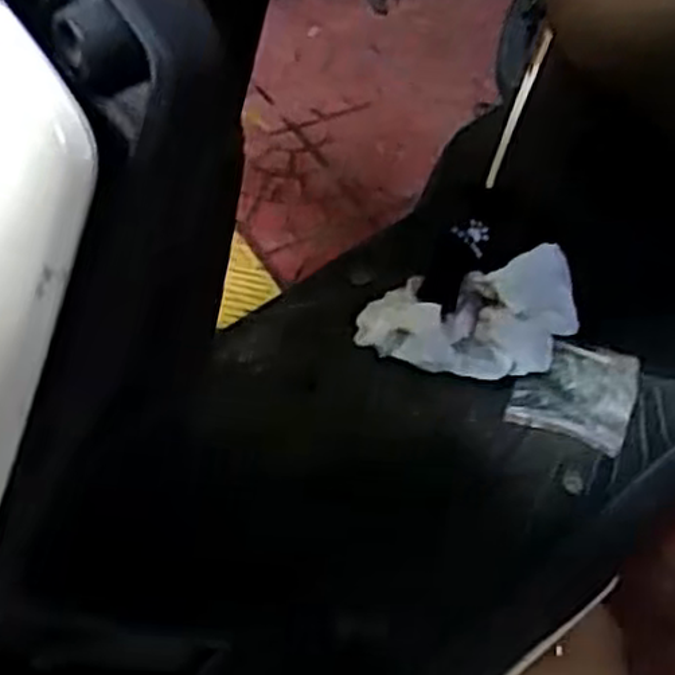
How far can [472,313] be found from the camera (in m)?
0.813

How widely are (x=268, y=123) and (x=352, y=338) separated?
0.894m

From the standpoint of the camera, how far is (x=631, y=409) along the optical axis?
0.779 metres

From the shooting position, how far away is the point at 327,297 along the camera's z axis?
0.881 metres

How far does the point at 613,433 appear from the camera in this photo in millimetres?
769

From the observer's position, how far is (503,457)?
30.27 inches

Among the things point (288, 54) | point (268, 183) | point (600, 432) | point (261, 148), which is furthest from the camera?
point (288, 54)

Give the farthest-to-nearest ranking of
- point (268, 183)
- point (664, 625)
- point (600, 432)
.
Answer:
point (268, 183) > point (664, 625) > point (600, 432)

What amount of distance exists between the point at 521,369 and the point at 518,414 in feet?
0.132

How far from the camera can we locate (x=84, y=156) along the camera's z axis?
0.189 m

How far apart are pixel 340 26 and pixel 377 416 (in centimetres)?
116.1

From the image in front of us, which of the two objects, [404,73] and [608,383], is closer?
[608,383]

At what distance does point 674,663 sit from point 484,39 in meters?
1.150

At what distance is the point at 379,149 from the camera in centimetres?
154.5

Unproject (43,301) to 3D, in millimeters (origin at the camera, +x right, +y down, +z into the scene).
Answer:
(-59, -7, 193)

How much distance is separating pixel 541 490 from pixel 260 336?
0.923 feet

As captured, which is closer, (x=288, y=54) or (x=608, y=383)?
(x=608, y=383)

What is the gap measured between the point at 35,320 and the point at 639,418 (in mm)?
667

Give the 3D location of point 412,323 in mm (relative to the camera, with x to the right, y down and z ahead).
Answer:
(62, -12, 787)

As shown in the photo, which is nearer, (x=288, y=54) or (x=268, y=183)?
(x=268, y=183)

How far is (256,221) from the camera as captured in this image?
1408 mm

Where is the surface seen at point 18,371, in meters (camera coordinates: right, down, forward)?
(-0.066, 0.007, 0.199)

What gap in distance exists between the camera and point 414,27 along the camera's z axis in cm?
178.3
